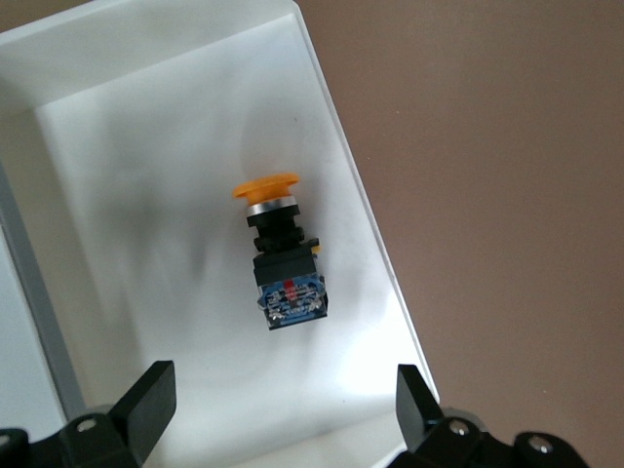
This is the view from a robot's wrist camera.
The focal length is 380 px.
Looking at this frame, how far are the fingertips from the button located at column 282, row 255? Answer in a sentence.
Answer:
The gap between the jaw tips and the button located at column 282, row 255 is about 63 millimetres.
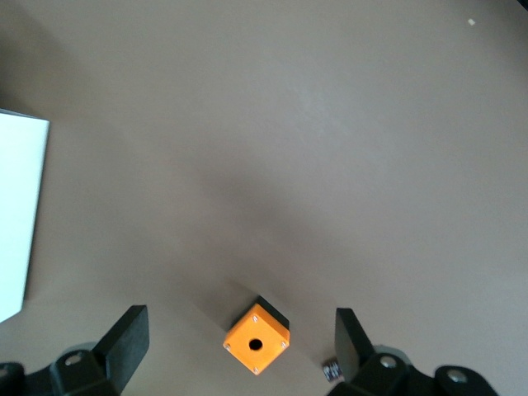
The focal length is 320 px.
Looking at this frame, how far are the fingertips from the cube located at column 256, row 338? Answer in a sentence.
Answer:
The gap between the jaw tips and the cube located at column 256, row 338 is about 366 millimetres.
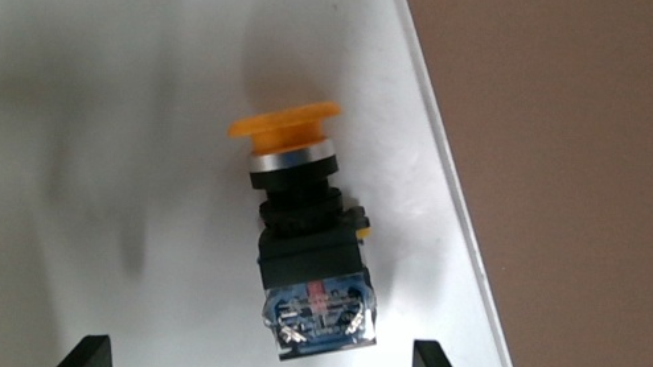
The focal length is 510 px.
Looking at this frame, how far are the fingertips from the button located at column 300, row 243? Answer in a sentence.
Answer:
The gap between the jaw tips and the button located at column 300, row 243 is about 36 millimetres.
